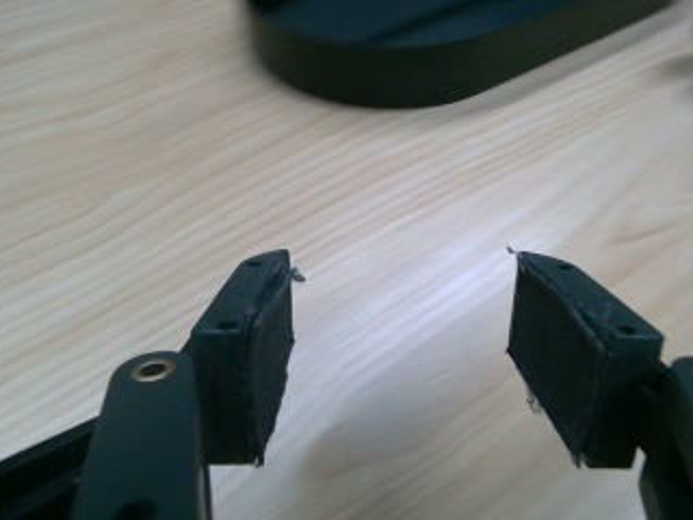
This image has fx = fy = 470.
Comparing how far the point at [624, 178] and the point at [659, 37] are from the camera, the farther is the point at [659, 37].
Between the point at [258, 360] and the point at [306, 63], the one that lies farther from the camera is the point at [306, 63].
From the viewpoint of this photo, the point at [423, 219] is 17.1 cm away.
The range from the camera to the point at [395, 172] is 18.8 cm.
The point at [258, 360] and the point at [395, 172] sit about 12.8 cm from each other.
In this image, the depth of the point at [302, 131] is roughly 20.6 cm.
